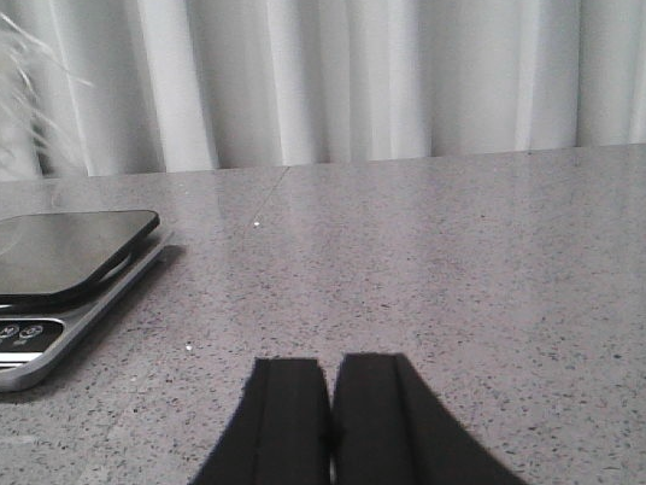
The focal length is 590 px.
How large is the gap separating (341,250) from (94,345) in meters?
0.19

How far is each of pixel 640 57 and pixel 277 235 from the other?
17.78 inches

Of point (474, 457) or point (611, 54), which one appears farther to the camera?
point (611, 54)

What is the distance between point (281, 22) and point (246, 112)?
0.386 ft

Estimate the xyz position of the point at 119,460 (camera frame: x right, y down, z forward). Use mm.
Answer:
(-89, 95, 261)

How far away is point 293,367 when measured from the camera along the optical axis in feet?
0.34

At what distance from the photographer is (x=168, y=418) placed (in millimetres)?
285

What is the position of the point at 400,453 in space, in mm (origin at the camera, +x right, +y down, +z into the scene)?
(11, 29, 82)

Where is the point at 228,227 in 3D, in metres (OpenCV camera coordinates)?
(-0.085, -0.014, 0.533)

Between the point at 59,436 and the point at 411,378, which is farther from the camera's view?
the point at 59,436

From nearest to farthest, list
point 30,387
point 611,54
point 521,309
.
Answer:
point 30,387
point 521,309
point 611,54

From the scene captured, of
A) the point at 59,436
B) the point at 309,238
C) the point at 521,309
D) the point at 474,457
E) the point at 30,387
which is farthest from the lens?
the point at 309,238

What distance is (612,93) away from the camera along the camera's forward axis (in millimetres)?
671

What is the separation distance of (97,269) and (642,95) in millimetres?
597

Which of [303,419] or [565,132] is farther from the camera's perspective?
[565,132]

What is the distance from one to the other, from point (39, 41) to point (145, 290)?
17.98 inches

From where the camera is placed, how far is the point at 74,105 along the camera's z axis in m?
0.72

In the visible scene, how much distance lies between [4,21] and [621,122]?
2.396 ft

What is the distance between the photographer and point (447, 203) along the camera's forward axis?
0.55 m

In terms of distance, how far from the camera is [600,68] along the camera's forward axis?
2.180ft

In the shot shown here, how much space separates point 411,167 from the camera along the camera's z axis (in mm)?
673

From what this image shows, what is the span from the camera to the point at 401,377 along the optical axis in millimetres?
99

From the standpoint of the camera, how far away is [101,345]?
35.3 cm
